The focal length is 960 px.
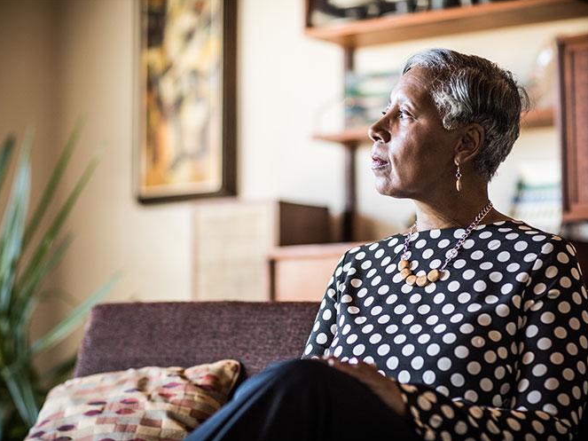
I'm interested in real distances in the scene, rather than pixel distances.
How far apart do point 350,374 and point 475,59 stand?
2.41 ft

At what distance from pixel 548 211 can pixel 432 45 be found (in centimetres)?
87

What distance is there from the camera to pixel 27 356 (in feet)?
11.3

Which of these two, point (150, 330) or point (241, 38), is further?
point (241, 38)

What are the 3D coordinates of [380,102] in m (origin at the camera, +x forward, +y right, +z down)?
(3.74, 0.34, -0.46)

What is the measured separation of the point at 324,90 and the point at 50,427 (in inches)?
97.1

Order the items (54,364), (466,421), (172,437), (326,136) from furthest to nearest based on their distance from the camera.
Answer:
(54,364) → (326,136) → (172,437) → (466,421)

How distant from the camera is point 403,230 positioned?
3811mm

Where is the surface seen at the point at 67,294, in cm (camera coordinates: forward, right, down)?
(472, -111, 36)

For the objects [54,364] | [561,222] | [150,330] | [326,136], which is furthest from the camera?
[54,364]

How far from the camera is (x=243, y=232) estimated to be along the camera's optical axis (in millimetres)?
3696

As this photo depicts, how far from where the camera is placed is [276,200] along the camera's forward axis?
360 centimetres

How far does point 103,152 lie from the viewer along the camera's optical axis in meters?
4.65

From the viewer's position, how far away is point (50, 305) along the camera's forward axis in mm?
4723

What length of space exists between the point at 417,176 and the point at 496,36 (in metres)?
2.12

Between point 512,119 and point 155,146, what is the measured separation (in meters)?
2.88

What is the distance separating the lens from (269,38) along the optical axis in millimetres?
4230

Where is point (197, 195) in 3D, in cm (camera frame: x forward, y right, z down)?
(429, -43, -11)

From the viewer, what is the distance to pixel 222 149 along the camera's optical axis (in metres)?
4.22

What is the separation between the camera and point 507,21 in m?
3.60

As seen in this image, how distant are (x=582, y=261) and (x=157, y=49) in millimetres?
2304

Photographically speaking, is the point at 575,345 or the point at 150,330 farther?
the point at 150,330

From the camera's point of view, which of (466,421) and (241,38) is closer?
(466,421)
